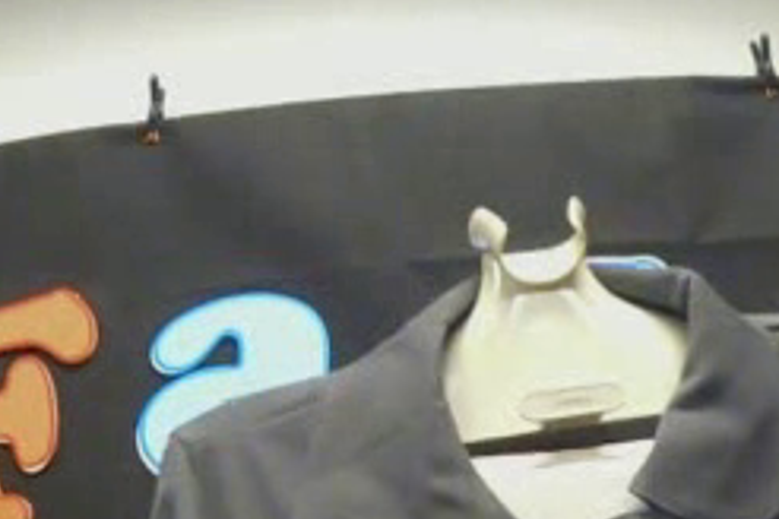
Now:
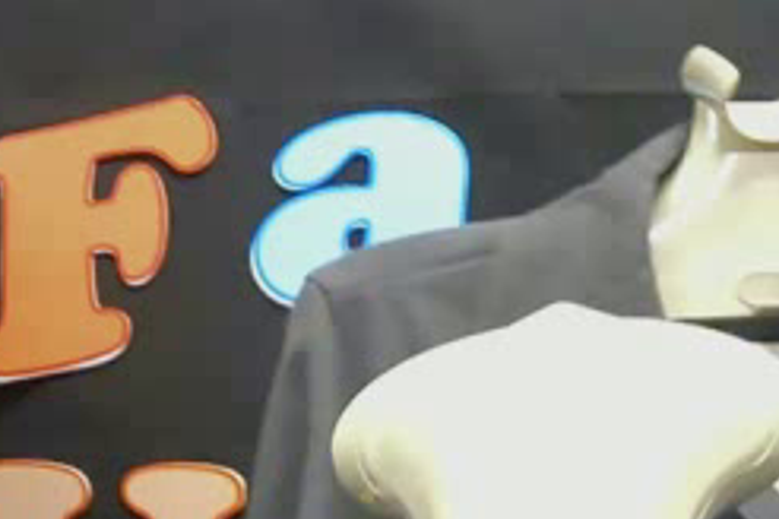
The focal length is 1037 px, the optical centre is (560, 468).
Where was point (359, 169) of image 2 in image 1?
[228, 350]
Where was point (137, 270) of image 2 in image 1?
[33, 458]
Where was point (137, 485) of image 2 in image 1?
out of view
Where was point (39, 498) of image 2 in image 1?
out of view
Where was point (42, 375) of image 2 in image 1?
out of view
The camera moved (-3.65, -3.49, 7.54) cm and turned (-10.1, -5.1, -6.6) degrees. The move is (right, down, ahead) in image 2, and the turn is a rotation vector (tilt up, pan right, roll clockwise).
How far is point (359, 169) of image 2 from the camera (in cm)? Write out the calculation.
In image 1: (228, 350)
Lens distortion: too large to triangulate
Depth by eye ≈ 107.2 cm
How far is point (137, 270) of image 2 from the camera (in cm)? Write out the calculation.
In image 1: (33, 458)
Lens distortion: too large to triangulate
Depth by eye ≈ 104.5 cm
